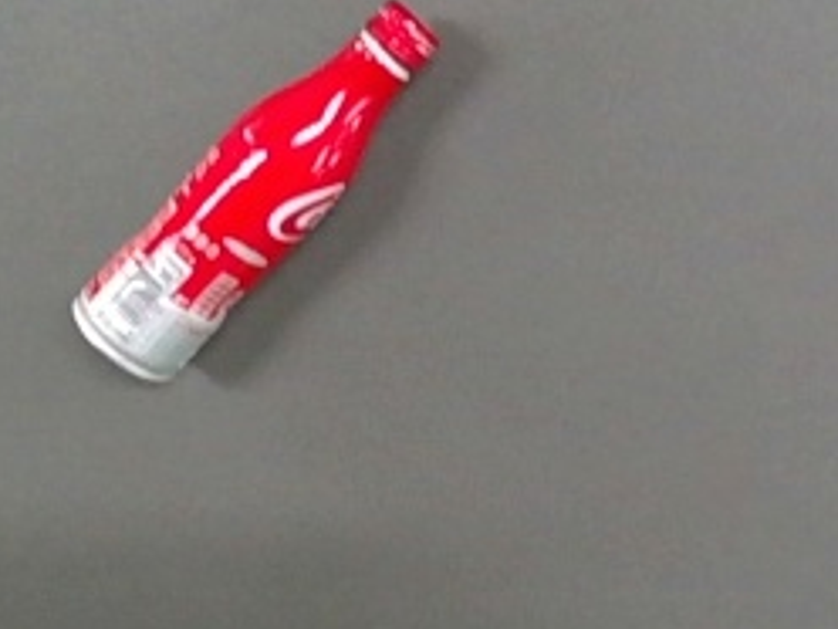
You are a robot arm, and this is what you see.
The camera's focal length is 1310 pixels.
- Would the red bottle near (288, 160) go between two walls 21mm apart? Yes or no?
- no
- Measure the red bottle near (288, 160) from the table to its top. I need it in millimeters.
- 52mm
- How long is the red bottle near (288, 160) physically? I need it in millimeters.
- 189mm
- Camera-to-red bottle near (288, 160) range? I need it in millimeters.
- 525mm
